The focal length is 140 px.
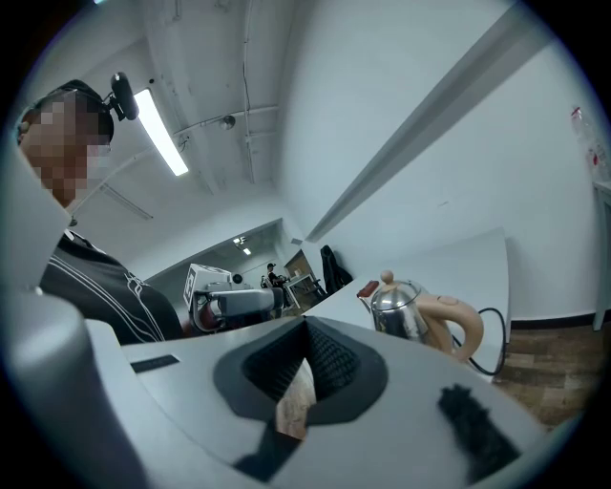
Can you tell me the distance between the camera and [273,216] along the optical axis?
2.828 meters

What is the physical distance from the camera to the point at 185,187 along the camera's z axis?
2317 mm

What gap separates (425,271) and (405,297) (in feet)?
2.057

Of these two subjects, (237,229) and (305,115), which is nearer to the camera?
(305,115)

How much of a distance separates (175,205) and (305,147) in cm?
292.0

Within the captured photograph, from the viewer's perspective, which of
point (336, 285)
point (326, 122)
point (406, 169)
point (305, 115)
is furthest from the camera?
point (336, 285)

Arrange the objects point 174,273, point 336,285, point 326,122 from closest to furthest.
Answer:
point 326,122 < point 336,285 < point 174,273

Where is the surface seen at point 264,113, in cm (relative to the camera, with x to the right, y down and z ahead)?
(-57.5, -178.6, 154.7)

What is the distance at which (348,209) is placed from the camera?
1522 mm

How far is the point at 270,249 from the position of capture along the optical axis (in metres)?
5.355

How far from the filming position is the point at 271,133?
1866mm

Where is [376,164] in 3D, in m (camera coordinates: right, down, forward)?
(0.542, -0.607, 0.976)

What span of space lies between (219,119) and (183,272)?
4724mm

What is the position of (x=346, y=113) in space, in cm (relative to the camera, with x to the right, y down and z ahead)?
(28.6, -94.6, 82.2)

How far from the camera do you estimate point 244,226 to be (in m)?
2.668

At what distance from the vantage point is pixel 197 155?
1.606 metres

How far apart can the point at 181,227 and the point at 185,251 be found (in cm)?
50.0

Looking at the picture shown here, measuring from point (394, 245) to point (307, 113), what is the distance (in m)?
1.517

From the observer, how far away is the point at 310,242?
2764 mm

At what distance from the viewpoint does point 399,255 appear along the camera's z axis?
114.5cm

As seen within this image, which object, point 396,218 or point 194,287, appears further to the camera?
point 396,218

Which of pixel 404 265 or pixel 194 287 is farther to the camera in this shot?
pixel 404 265

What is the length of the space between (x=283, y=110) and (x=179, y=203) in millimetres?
2691
